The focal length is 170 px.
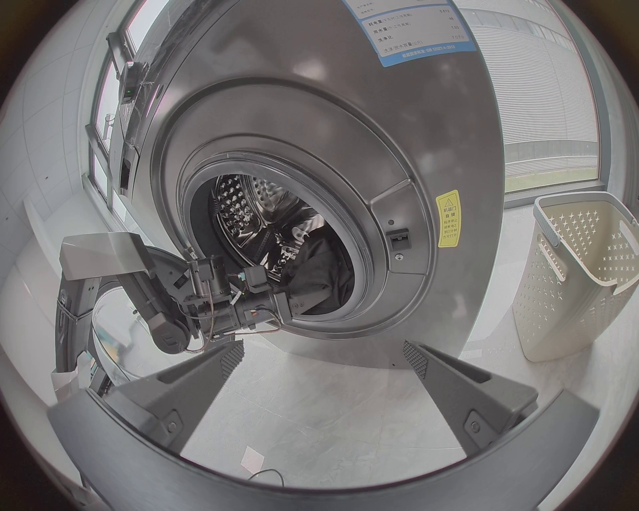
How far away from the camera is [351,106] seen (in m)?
0.091

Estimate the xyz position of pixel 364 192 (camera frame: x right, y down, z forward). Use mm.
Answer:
(37, -53, 137)

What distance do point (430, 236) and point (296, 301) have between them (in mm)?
210

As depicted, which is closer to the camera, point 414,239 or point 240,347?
point 240,347

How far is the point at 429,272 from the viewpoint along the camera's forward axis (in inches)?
6.46

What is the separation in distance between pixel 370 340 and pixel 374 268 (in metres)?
0.207

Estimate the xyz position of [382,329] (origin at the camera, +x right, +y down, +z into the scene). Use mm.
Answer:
(107, 128, 275)

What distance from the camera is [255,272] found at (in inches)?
9.96

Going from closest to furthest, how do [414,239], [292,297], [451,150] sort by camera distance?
[451,150] < [414,239] < [292,297]

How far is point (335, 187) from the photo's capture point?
0.469 ft

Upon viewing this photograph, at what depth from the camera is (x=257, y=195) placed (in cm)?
52.3

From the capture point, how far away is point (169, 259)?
28.5 cm

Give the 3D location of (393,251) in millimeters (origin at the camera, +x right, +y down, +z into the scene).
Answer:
(74, -5, 167)

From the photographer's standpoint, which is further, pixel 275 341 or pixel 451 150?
pixel 275 341

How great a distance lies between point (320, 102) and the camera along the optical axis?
0.311ft

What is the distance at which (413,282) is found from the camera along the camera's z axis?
18.4cm

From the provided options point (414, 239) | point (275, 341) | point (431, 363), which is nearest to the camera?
point (431, 363)

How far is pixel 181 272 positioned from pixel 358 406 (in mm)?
569

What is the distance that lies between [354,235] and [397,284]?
3.40 inches

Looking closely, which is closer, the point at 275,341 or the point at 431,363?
the point at 431,363

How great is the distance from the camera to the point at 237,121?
12.0cm

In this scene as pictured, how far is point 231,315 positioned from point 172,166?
0.748 feet

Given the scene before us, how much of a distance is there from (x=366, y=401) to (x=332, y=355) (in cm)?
17.0
